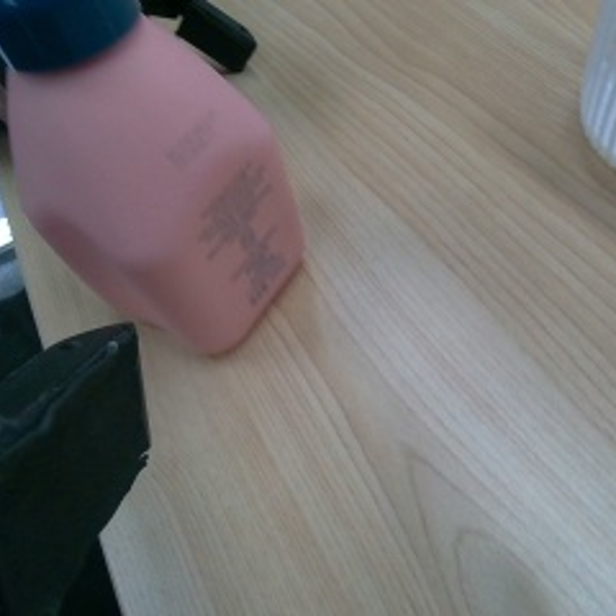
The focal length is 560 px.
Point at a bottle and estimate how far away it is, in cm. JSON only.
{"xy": [155, 196], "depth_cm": 15.2}
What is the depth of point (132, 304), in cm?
19.6
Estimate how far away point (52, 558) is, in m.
0.063
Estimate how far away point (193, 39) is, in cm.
30.5
